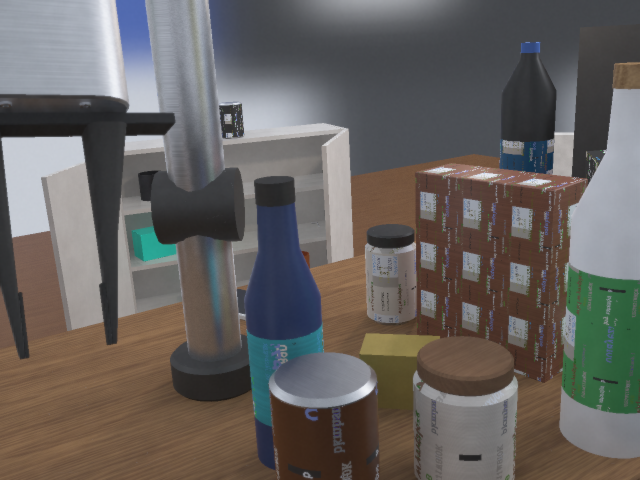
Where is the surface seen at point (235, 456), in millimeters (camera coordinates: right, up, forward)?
(-70, -181, 553)

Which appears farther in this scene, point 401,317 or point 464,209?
point 401,317

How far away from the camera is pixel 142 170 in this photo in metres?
2.196

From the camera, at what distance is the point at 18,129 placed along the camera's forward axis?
314 millimetres

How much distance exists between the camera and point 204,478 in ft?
1.728

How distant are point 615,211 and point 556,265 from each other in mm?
144

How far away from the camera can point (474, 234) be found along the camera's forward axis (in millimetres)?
664

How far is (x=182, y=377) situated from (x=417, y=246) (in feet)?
0.928

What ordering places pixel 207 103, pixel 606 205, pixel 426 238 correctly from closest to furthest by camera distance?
pixel 606 205 → pixel 207 103 → pixel 426 238

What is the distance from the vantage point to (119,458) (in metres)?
0.559

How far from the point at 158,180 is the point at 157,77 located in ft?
0.302

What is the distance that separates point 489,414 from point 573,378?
118mm

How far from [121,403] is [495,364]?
372 mm

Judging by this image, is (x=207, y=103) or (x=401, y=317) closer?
(x=207, y=103)

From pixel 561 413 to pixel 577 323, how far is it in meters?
0.091

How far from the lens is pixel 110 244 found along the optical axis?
1.056 feet

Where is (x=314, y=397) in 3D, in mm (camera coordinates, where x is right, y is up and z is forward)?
(-4, -100, 423)

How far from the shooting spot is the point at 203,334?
0.639 metres

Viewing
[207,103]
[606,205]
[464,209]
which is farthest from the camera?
[464,209]

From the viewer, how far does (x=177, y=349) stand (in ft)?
2.219

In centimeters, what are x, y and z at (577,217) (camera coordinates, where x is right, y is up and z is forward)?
(19.6, 1.7, 50.6)

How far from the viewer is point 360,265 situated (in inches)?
39.78

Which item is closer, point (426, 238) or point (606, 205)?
point (606, 205)
